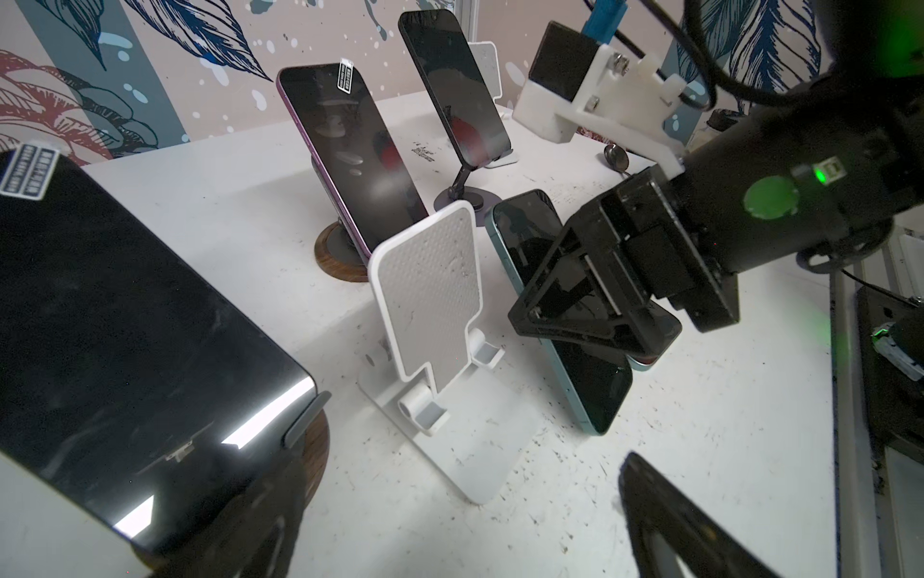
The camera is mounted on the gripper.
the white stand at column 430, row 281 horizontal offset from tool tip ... left by 1 centimetre
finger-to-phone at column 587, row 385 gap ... 13 centimetres
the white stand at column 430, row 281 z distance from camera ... 14 centimetres
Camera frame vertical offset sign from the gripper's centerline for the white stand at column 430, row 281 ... up
